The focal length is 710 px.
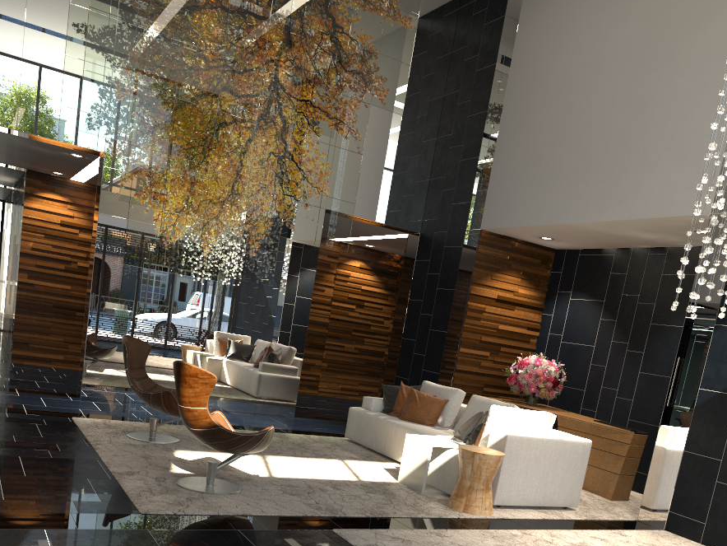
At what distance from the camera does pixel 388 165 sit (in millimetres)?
10297

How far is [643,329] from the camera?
8.43 meters

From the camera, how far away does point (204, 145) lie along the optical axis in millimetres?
8110

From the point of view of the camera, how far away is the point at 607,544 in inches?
206

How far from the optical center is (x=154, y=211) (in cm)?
875

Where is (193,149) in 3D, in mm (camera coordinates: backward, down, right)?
(-8055, -1265, -1809)

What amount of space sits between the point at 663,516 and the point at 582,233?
350cm

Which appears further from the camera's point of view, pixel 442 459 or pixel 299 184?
pixel 299 184

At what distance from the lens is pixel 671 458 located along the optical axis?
624cm

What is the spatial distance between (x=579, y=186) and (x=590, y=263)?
166 cm

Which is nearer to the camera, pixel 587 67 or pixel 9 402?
pixel 9 402

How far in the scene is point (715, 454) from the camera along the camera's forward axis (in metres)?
5.90

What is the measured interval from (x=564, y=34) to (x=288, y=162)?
11.0 feet

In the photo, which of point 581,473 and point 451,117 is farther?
point 451,117

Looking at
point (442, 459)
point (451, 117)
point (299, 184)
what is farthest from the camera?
point (451, 117)

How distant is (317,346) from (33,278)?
481cm

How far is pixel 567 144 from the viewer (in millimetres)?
8341

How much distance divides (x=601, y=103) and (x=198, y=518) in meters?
6.07

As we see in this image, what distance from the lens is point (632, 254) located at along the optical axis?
8.84 meters

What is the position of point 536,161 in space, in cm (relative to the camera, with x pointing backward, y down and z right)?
(-873, -122, 198)

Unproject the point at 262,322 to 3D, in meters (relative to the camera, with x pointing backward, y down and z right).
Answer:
(-9.40, 0.64, -1.32)

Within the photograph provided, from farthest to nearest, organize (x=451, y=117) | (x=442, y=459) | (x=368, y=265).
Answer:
1. (x=368, y=265)
2. (x=451, y=117)
3. (x=442, y=459)

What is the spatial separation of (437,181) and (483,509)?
579cm
